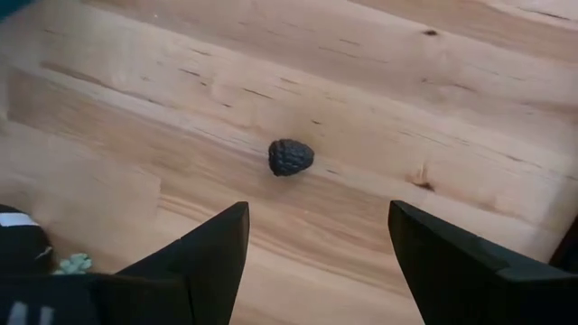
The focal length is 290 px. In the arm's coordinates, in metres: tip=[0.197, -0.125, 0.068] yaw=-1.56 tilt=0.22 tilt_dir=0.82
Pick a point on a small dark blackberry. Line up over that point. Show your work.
Small dark blackberry: pixel (292, 154)
Where the gripper would land: (331, 166)
Offset right in the picture ≈ -0.022 m
Offset up in the picture ≈ 0.010 m
Picture right, in the arm's axes = (cos(yaw), sin(yaw)) = (cos(-1.56), sin(-1.56)) = (0.011, -1.000)
Picture up, in the arm's axes = (-sin(yaw), cos(yaw)) = (1.000, 0.011)
Move = offset right × picture right + offset up × picture up = -0.022 × (0.011, -1.000) + 0.010 × (1.000, 0.011) = (0.010, 0.022) m
Target = tip + move = (0.197, -0.125) + (0.010, 0.022) = (0.207, -0.103) m
Distance to move = √(0.010² + 0.022²) = 0.024 m
Already lined up (within 0.02 m)? 0.024 ≥ 0.02, so no
